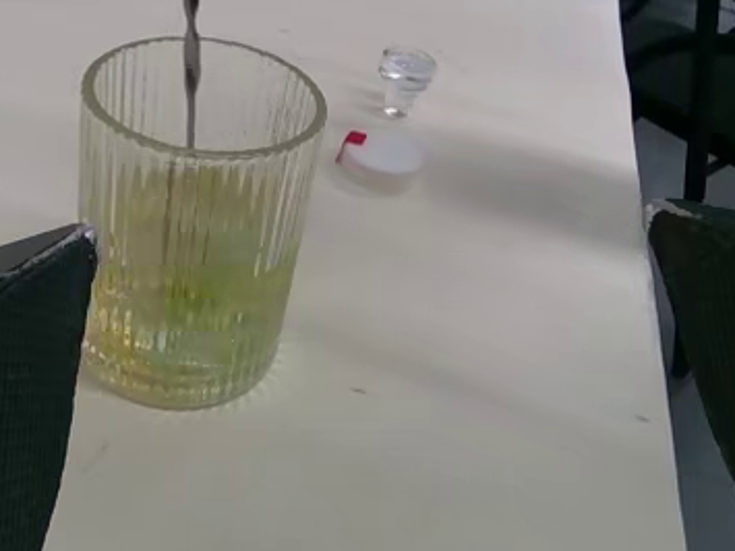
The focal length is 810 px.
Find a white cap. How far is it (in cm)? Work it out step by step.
Pixel: (384, 160)
Endpoints: (338, 159), (423, 159)
Apparent span = 423 − 338 = 85 px
Real span ≈ 4.1 cm
Depth = focal length × real span / apparent span = 810 × 4.1 / 85 = 39.1 cm
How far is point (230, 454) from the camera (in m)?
0.249
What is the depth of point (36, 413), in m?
0.079
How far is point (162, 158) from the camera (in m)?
0.216
